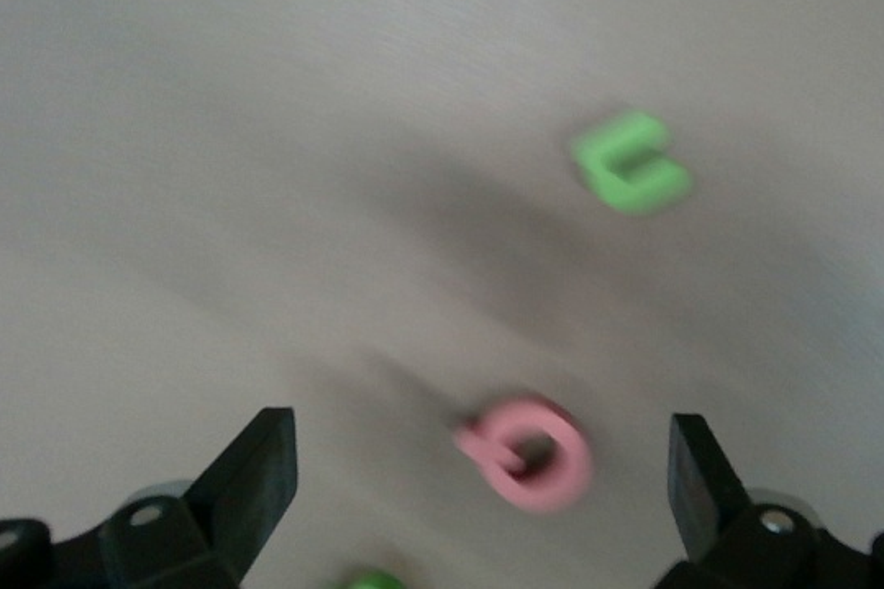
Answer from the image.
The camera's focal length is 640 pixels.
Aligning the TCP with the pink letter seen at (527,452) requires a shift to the right.
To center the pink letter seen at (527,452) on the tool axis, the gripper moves 11 millimeters to the right and 20 millimeters down.
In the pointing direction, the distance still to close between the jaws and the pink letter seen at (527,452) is 35 millimeters.
